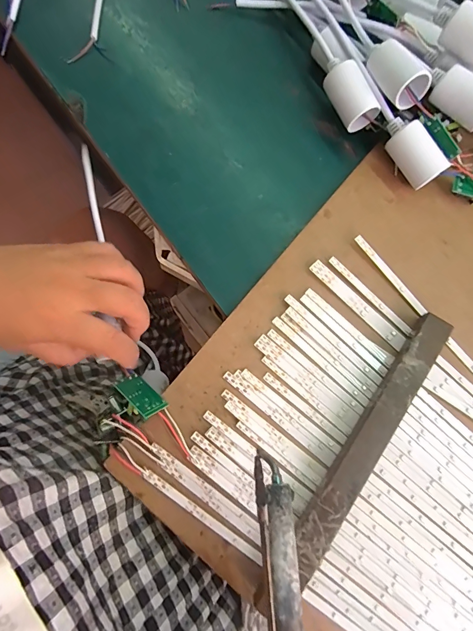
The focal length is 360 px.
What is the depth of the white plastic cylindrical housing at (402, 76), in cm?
26.4
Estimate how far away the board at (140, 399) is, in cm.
25.1
